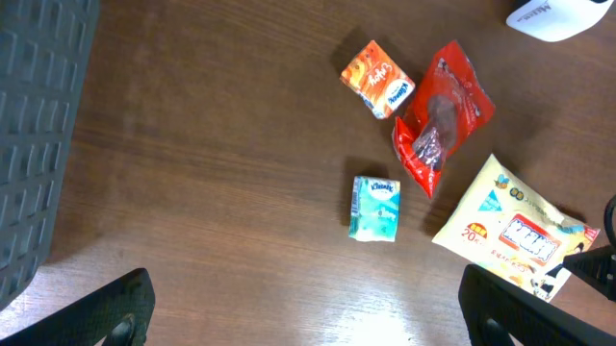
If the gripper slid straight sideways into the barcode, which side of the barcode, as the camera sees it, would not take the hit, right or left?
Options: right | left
right

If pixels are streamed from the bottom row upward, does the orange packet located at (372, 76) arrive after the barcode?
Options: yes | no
yes

